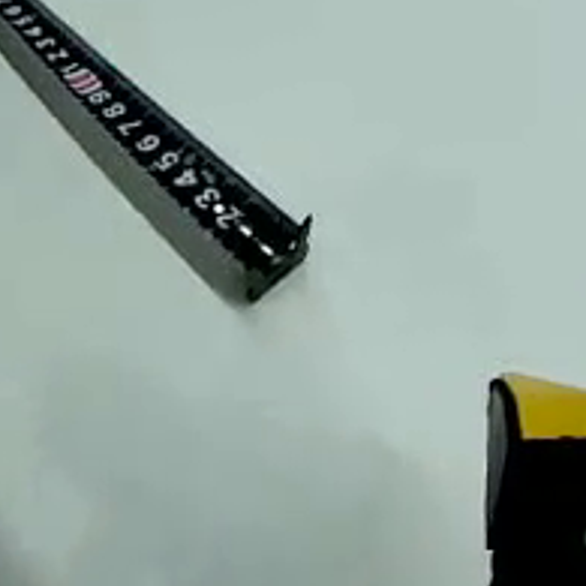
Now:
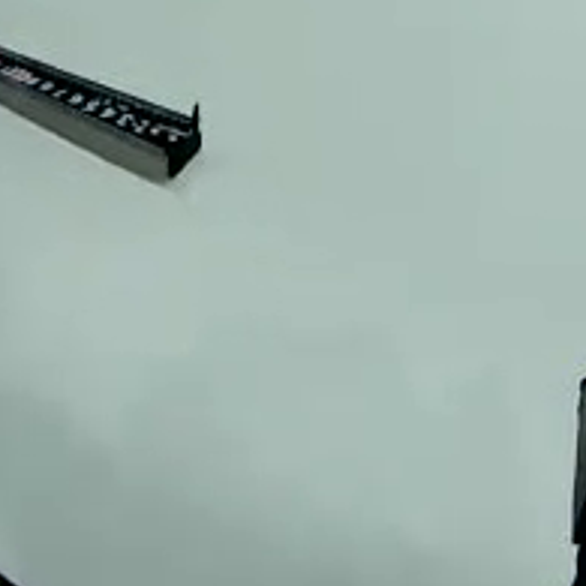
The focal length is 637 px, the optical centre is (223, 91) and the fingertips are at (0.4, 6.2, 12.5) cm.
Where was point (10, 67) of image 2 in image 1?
[77, 66]
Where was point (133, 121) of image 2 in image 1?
[218, 203]
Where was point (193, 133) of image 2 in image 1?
[296, 248]
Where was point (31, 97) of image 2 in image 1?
[92, 123]
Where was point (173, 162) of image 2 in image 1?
[256, 283]
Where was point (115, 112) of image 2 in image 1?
[196, 181]
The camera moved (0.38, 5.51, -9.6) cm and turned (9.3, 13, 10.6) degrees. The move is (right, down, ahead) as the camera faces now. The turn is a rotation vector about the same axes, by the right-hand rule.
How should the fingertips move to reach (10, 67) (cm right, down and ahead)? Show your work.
Same point in image 1: (77, 66)
Lens distortion: small
Corrected for the turn = (77, 66) rotated by (-9.3, -13, -10.6) degrees = (-81, 216)
Parallax in y = 216 - 67 = 149 px
Pixels from centre = 216 - 91 = 125 px
Depth = (focal length · move down - pixels from centre · move ahead) / parallax = (637 · 5.51 - 125 · (-9.6)) / 149 = (3509.87 - (-1200)) / 149 = 4709.87 / 149 = 31.6 cm
Right of the camera ≈ -11.0 cm
Down from the camera ≈ -1.2 cm
Offset = (right, down, depth) - fingertips = (-11.0, -1.2, 31.6) - (0.4, 6.2, 12.5) = (-11.4, -7.4, 19.1) cm
Between the fingers? no
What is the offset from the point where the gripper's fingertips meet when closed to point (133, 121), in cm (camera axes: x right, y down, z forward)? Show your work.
Same point in image 1: (218, 203)
Lens distortion: small
Corrected for the turn = (218, 203) rotated by (-9.3, -13, -10.6) degrees = (100, 331)
Parallax in y = 331 - 121 = 210 px
Pixels from centre = 331 - 91 = 240 px
Depth = (focal length · move down - pixels from centre · move ahead) / parallax = (637 · 5.51 - 240 · (-9.6)) / 210 = (3509.87 - (-2304)) / 210 = 5813.87 / 210 = 27.7 cm
Right of the camera = (x - centre x) · depth / focal length = (133 - 223) · 27.7 / 637 = -3.9 cm
Down from the camera = (y - centre y) · depth / focal length = (121 - 91) · 27.7 / 637 = 1.3 cm
Offset = (right, down, depth) - fingertips = (-3.9, 1.3, 27.7) - (0.4, 6.2, 12.5) = (-4.3, -4.9, 15.2) cm
Between the fingers? no
